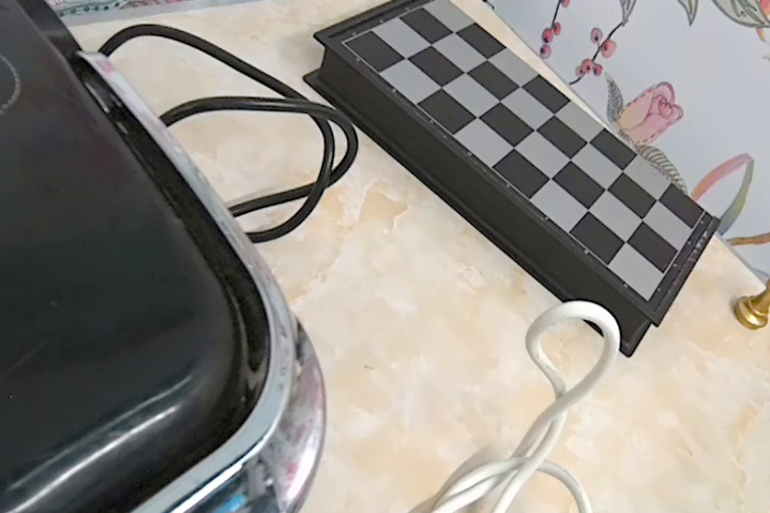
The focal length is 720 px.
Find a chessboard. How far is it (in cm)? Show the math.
Pixel: (498, 139)
Edge pixels: (355, 18), (678, 291)
Size in pixels = √((678 - 355)² + (291 - 18)²) = 423 px
Real size ≈ 31.3 cm
Distance from the camera = focal length · real size / size in pixels = 720 · 31.3 / 423 = 53.3 cm
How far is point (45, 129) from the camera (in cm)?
13.0
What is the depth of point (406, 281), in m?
0.48
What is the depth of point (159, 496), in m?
0.11
